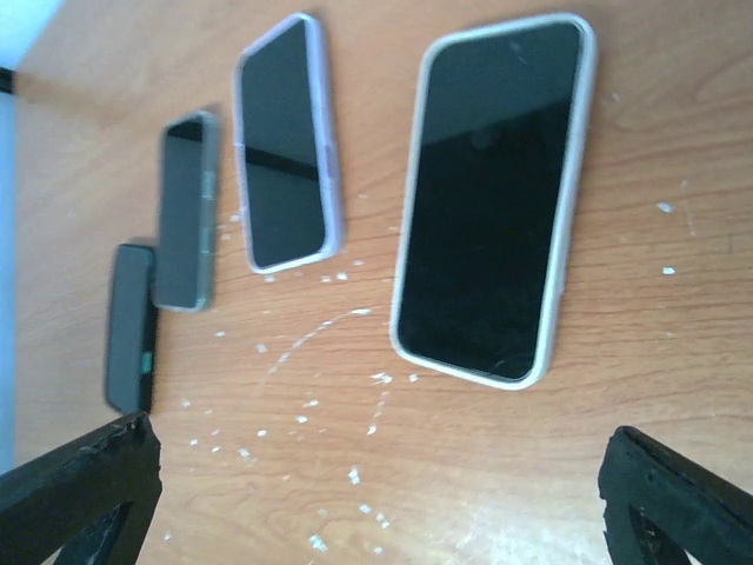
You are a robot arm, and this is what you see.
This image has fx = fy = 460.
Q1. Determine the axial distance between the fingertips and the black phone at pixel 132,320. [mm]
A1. Around 262 mm to go.

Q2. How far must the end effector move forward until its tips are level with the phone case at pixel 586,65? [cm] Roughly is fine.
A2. That'd be 12 cm.

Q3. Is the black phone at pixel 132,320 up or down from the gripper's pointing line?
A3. You'd move down.

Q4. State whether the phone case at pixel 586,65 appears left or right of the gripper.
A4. I'd say right.

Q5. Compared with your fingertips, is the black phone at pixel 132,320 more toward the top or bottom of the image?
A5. The black phone at pixel 132,320 is nearer the top of the image than the fingertips.

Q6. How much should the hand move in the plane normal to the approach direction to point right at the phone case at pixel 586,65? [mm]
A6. Shift 77 mm to the right and 65 mm up.

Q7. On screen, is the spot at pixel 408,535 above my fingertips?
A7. No.

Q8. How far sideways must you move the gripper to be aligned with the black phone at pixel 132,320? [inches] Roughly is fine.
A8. It's 9 in to the left.

